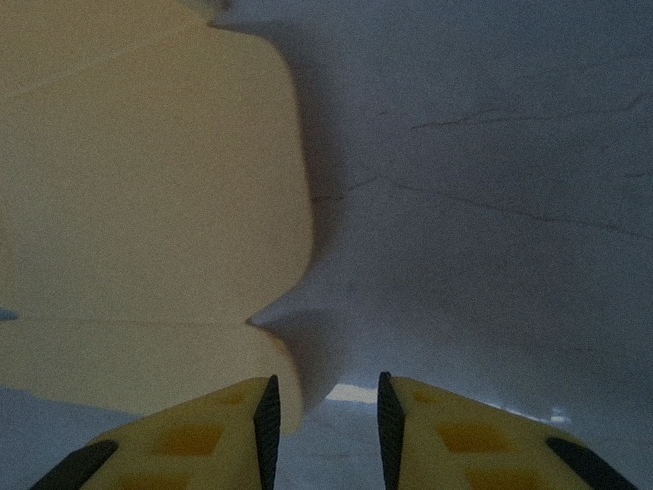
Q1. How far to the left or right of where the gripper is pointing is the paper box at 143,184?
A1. left 0.071 meters

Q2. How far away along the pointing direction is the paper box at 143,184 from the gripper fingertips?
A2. approximately 0.080 meters

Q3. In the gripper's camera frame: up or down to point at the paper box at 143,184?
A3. up

